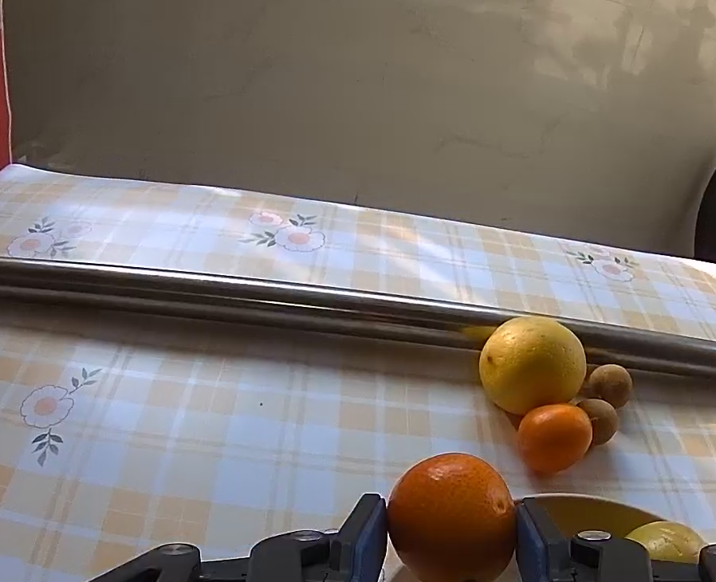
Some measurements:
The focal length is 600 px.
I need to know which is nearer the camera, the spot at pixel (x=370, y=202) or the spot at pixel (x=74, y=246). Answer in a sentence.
Comparing the spot at pixel (x=370, y=202) with the spot at pixel (x=74, y=246), the nearer to the camera is the spot at pixel (x=74, y=246).
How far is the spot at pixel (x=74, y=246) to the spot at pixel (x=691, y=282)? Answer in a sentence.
The distance from the spot at pixel (x=74, y=246) to the spot at pixel (x=691, y=282) is 21.1 inches.
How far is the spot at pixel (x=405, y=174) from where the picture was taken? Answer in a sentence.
From the viewpoint of this photo, the spot at pixel (x=405, y=174) is 59.4 inches away.
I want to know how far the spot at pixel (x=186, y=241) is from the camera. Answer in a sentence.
The z-distance from the camera to the spot at pixel (x=186, y=241) is 17.4 inches.
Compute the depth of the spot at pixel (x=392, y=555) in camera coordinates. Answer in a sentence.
In camera coordinates, the spot at pixel (x=392, y=555) has a depth of 9.5 inches.
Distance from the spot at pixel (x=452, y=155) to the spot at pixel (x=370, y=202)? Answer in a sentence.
The spot at pixel (x=452, y=155) lies at a distance from the spot at pixel (x=370, y=202) of about 9.7 inches.
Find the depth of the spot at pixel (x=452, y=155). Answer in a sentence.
The range from the camera to the spot at pixel (x=452, y=155) is 58.1 inches.
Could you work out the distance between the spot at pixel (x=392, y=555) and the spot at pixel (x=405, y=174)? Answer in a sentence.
The segment joining the spot at pixel (x=392, y=555) and the spot at pixel (x=405, y=174) has a length of 52.6 inches.
